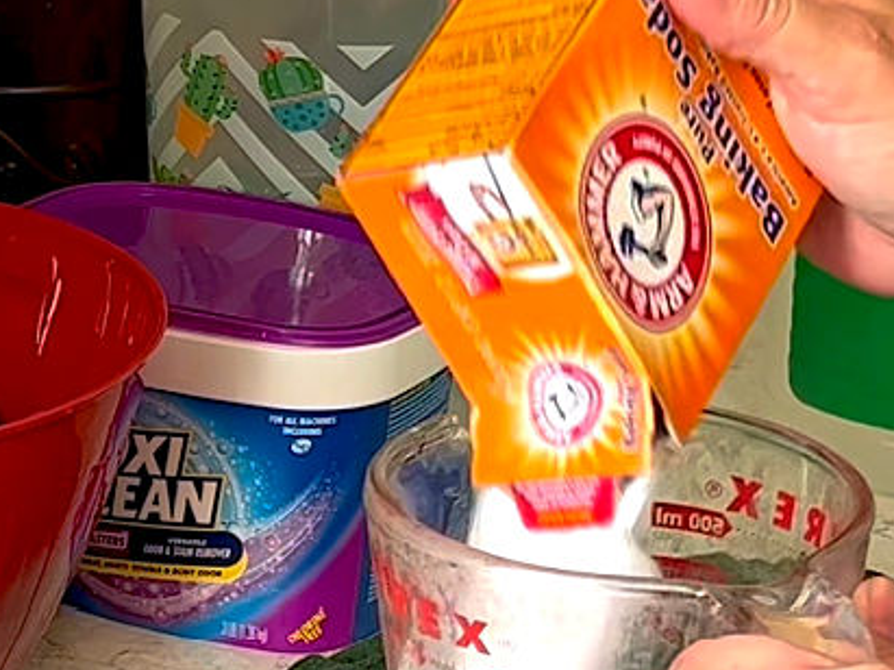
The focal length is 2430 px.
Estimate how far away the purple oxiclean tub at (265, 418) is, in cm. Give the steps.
Edges: (239, 193), (239, 649)
Actual span ≈ 20.5 cm
Span in the image = 649 − 193 = 456 px
Distance from the camera = focal length × actual span ÷ span in the image = 2430 × 20.5 ÷ 456 = 109.2 cm
